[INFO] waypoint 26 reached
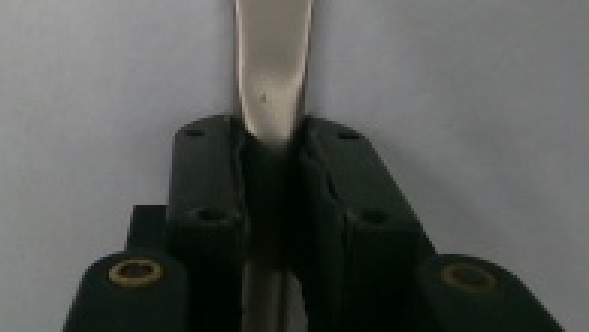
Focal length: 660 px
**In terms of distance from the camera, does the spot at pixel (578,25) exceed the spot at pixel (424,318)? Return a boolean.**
true

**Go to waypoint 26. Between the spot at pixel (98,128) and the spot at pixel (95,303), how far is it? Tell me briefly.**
roughly 4.4 centimeters

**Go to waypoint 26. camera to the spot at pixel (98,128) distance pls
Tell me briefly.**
It's 10.0 centimeters away.

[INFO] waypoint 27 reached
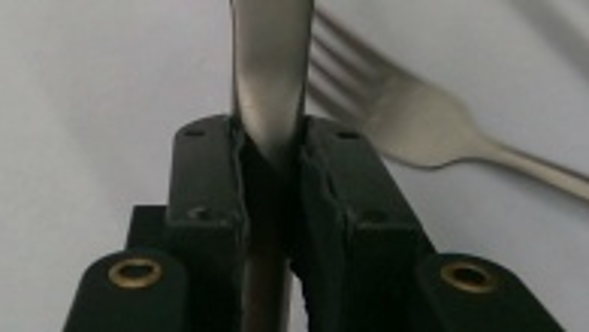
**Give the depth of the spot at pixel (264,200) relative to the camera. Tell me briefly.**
It's about 9.8 centimeters away.

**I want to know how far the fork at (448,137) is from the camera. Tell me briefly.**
It's 17.4 centimeters away.

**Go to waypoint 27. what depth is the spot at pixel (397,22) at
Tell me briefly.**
Its depth is about 18.4 centimeters.

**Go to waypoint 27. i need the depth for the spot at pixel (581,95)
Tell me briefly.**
Roughly 18.1 centimeters.

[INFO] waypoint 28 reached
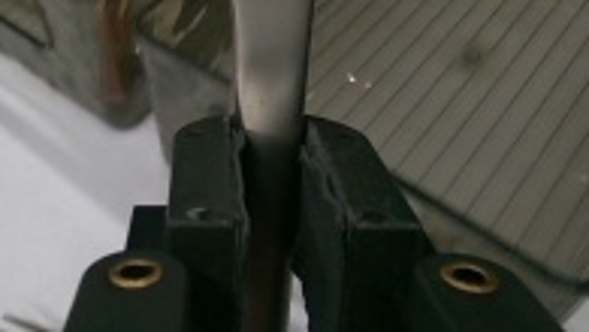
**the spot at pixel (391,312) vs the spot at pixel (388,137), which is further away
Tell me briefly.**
My answer is the spot at pixel (388,137).

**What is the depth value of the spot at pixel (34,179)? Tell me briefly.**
Roughly 26.2 centimeters from the viewpoint.

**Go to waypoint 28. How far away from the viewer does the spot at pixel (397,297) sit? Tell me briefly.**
Depth: 7.7 centimeters.

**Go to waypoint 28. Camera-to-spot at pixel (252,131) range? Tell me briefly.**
Roughly 9.6 centimeters.

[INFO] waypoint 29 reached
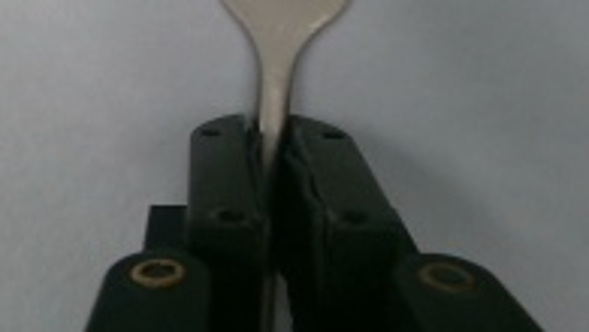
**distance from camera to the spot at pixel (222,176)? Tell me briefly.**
It's roughly 7.9 centimeters from the lens.

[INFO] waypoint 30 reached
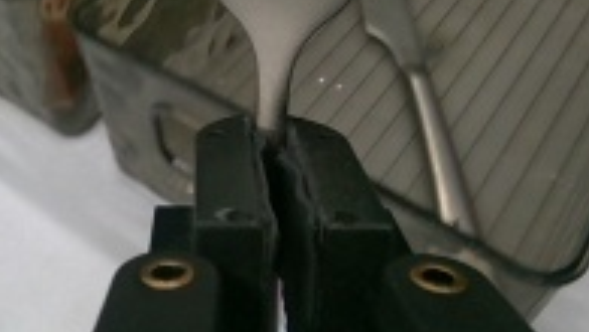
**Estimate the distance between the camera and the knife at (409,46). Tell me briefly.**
It's 29.0 centimeters away.

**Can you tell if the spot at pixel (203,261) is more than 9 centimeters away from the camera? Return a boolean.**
false

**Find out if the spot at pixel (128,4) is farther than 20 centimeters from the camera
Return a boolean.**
true

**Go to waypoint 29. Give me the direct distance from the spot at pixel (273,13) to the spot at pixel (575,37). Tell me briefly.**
That's roughly 4.8 centimeters.

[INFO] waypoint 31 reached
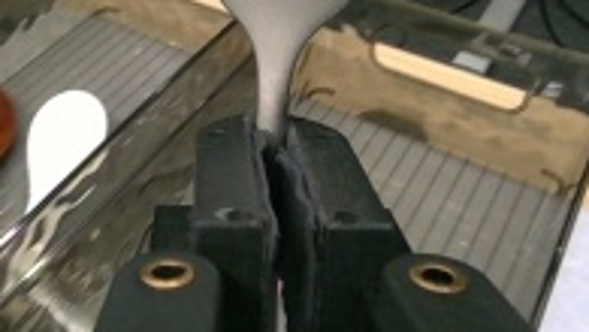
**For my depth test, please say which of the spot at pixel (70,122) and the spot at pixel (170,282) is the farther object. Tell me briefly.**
My answer is the spot at pixel (70,122).

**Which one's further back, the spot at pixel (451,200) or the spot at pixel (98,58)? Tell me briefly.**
My answer is the spot at pixel (98,58).

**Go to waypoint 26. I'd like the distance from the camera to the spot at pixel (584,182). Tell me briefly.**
It's about 11.5 centimeters away.

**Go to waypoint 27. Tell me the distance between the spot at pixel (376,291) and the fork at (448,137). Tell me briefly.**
Estimated: 10.5 centimeters.

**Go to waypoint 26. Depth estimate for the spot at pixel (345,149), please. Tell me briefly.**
Roughly 8.7 centimeters.

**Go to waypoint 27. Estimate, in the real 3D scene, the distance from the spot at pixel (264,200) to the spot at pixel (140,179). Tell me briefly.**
The distance is about 7.7 centimeters.

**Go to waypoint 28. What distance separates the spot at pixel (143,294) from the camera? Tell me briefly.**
Depth: 6.4 centimeters.

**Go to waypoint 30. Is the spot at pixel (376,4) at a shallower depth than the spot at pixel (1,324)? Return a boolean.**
false

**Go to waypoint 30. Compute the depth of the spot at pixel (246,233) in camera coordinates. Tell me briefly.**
Somewhere near 7.5 centimeters.

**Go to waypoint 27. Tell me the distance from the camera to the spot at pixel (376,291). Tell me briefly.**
Its depth is about 7.6 centimeters.

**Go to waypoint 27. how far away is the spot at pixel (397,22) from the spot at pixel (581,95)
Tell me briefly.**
Looks like 5.0 centimeters.

